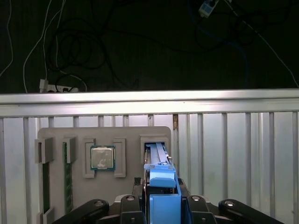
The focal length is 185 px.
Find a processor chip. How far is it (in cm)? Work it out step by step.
Location: (102, 158)
Edge pixels: (90, 158), (114, 158)
Apparent size = 114 - 90 = 24 px
True size: about 3.6 cm
Distance = focal length * true size / apparent size = 185 * 3.6 / 24 = 27.8 cm
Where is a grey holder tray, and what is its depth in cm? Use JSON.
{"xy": [128, 134], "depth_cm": 28.7}
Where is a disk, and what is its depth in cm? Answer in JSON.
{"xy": [159, 161], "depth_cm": 16.8}
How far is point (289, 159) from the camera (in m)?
0.305
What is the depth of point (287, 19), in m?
1.151
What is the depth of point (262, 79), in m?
1.157
